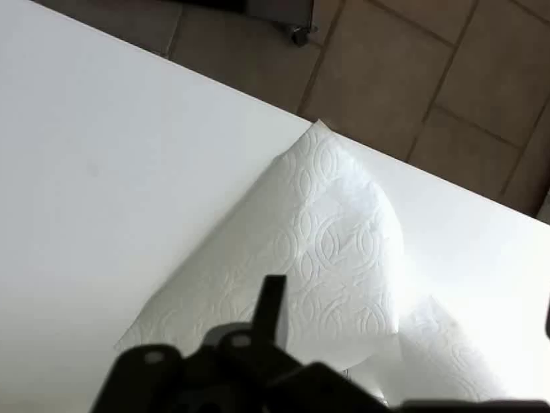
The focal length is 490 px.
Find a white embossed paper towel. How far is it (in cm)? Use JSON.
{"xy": [310, 228], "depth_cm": 42.8}
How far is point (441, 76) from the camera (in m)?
1.174
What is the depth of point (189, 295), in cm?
43.6
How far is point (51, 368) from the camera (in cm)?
43.3
